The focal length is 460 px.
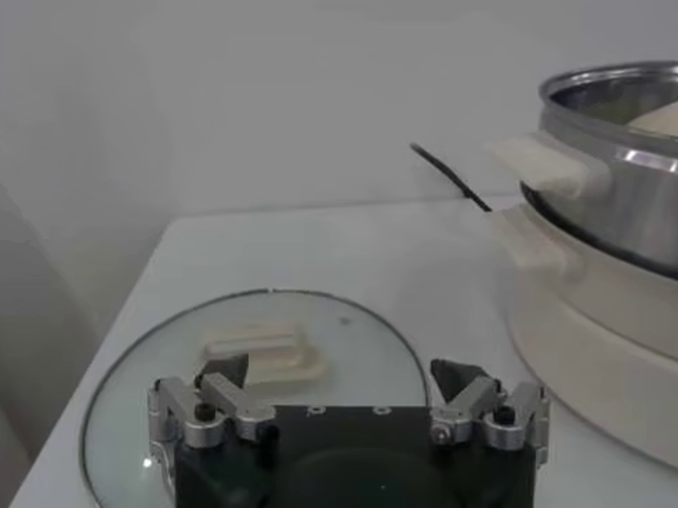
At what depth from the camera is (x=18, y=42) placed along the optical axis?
54.6 centimetres

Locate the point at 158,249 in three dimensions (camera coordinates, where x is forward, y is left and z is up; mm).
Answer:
(601, 244, 7)

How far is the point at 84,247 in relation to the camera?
694mm

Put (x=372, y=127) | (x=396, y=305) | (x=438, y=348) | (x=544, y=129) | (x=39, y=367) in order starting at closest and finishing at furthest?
(x=544, y=129)
(x=438, y=348)
(x=396, y=305)
(x=372, y=127)
(x=39, y=367)

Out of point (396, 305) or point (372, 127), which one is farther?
point (372, 127)

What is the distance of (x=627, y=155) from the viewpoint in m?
0.269

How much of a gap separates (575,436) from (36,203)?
73.1 cm

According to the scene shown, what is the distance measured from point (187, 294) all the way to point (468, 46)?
0.468 metres

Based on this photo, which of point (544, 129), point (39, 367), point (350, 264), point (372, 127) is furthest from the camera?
point (39, 367)

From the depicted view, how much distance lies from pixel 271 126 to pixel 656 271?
0.486 metres

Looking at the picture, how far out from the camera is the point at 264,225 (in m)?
0.643

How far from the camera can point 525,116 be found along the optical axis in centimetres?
64.3

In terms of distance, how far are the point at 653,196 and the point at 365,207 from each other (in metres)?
0.445

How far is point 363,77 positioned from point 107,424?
496 mm

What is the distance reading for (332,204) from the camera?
0.690m

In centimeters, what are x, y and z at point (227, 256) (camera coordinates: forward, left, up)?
(57.6, 14.4, -0.3)

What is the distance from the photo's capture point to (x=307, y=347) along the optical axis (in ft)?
1.188

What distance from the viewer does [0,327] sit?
0.760 m

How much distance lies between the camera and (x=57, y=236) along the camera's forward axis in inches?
26.82

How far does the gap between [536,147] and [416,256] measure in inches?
10.28

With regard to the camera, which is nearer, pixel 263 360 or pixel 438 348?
pixel 263 360

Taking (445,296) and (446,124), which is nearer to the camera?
(445,296)

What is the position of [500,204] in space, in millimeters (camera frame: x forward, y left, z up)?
(669, -233, 71)
